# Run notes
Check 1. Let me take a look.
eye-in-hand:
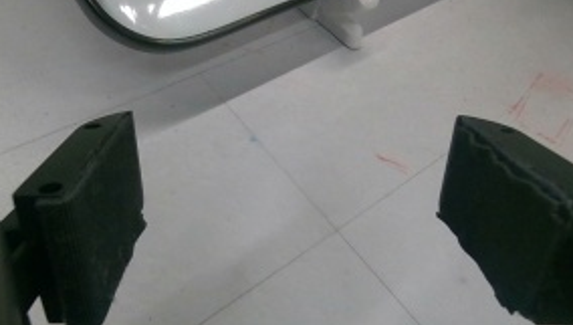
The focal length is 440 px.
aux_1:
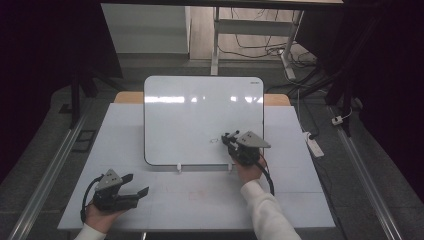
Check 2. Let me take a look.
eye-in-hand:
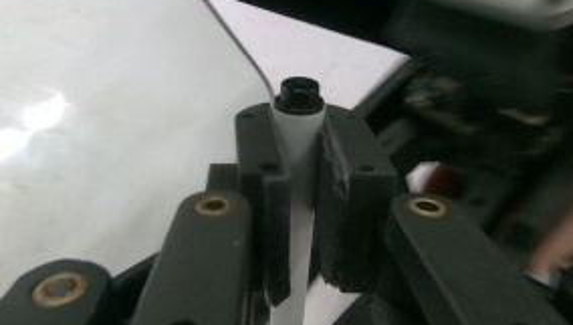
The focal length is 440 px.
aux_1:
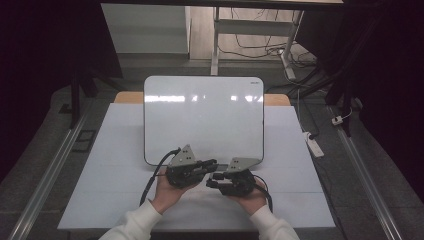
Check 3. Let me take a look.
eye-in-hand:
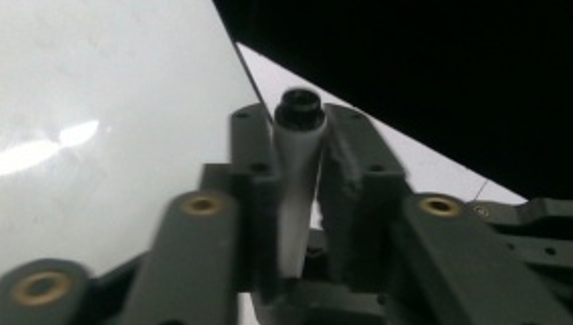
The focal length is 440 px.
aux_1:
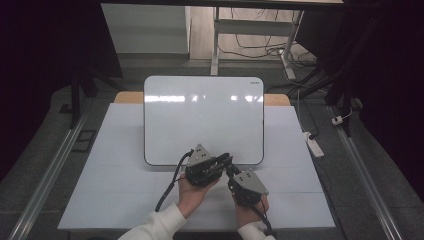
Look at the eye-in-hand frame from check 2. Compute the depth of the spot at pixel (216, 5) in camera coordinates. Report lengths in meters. Roughly 0.491 m.
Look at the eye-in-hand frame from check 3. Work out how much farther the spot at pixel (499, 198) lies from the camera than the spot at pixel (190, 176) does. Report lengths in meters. Roughly 0.182 m.
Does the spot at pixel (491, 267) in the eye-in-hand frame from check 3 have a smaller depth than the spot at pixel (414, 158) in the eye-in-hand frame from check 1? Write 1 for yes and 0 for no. 1
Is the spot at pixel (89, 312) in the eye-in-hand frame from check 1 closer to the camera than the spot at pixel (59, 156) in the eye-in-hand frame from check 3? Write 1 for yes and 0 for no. 1
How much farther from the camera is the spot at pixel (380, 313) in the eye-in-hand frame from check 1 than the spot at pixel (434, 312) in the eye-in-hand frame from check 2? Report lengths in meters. 0.081 m.
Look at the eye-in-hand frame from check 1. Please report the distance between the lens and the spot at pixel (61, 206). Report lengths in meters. Roughly 0.069 m.
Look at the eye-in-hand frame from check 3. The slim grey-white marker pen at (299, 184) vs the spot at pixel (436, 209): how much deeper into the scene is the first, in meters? Roughly 0.026 m.
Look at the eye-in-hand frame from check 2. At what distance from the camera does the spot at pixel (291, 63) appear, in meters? Roughly 0.420 m.
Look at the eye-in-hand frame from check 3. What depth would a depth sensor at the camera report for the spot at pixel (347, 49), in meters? Roughly 0.726 m.
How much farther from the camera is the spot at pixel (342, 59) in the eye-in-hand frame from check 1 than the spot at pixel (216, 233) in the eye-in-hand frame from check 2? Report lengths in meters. 0.146 m.
